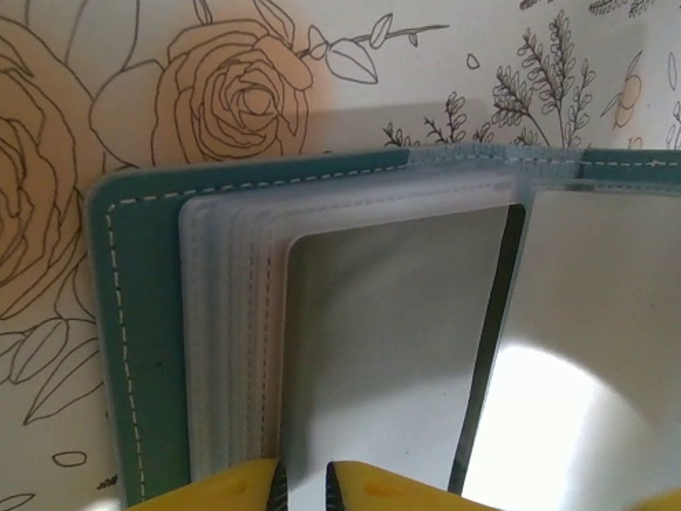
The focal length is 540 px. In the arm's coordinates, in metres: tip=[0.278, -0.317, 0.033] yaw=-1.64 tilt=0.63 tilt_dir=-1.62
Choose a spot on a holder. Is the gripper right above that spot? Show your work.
Holder: pixel (146, 356)
Spot straight below the gripper: (299, 475)
Error right in the image ≈ -0.020 m
Error up in the image ≈ 0.028 m
Image right, in the arm's axes = (cos(yaw), sin(yaw)) = (cos(-1.64), sin(-1.64)) = (-0.069, -0.998)
Image up, in the arm's axes = (-sin(yaw), cos(yaw)) = (0.998, -0.069)
Move = error right × image right + error up × image up = -0.020 × (-0.069, -0.998) + 0.028 × (0.998, -0.069) = (0.029, 0.018) m
Target = tip + move = (0.278, -0.317) + (0.029, 0.018) = (0.307, -0.299) m
Distance to move = √(0.029² + 0.018²) = 0.034 m
Lined up (within 0.02 m)? 0.034 ≥ 0.02, so no
